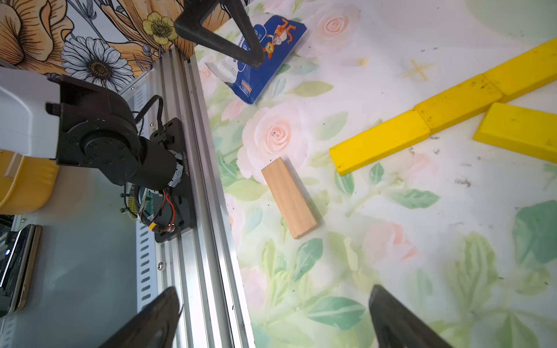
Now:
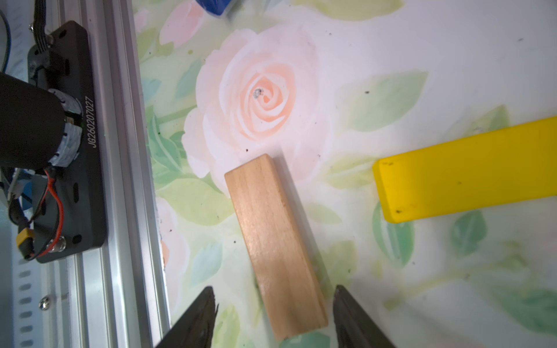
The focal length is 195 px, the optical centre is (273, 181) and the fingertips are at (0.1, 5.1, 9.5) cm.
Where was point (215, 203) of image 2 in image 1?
[256, 188]
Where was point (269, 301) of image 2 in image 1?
[289, 221]
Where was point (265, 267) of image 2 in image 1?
[285, 205]
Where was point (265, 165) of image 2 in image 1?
[280, 162]
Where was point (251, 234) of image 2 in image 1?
[277, 195]
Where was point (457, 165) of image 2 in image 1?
[361, 142]
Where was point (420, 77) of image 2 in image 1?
[345, 114]
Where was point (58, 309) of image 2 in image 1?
[167, 269]
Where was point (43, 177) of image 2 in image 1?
[160, 195]
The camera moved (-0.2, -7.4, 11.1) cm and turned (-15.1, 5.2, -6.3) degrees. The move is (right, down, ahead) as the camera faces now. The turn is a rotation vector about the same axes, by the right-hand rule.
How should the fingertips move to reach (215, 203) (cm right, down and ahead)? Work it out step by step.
Match in image 1: (256, 188)
Lens distortion: small
With the camera's turn undone = (256, 188) rotated by (15.1, -5.2, 6.3) degrees = (239, 133)
Parallax in y = 133 - 203 = -70 px
Pixels from centre = 133 - 181 = -48 px
Depth = (focal length * move down - pixels from centre * move ahead) / parallax = (195 * (-7.4) - (-48) * 11.1) / (-70) = (-1443 - (-532.8)) / (-70) = -910.2 / (-70) = 13.0 cm
Right of the camera ~ -3.8 cm
Down from the camera ~ 1.3 cm
Offset = (right, down, depth) - fingertips = (-3.8, 1.3, 13.0) - (0.1, 5.1, 9.5) = (-3.9, -3.8, 3.5) cm
Between the fingers? no
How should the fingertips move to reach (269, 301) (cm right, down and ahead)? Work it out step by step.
Match in image 1: (289, 221)
Lens distortion: small
With the camera's turn undone = (289, 221) rotated by (15.1, -5.2, 6.3) degrees = (269, 170)
Parallax in y = 170 - 301 = -131 px
Pixels from centre = 170 - 181 = -11 px
Depth = (focal length * move down - pixels from centre * move ahead) / parallax = (195 * (-7.4) - (-11) * 11.1) / (-131) = (-1443 - (-122.1)) / (-131) = -1320.9 / (-131) = 10.1 cm
Right of the camera ~ -0.2 cm
Down from the camera ~ 5.8 cm
Offset = (right, down, depth) - fingertips = (-0.2, 5.8, 10.1) - (0.1, 5.1, 9.5) = (-0.3, 0.7, 0.6) cm
Between the fingers? yes
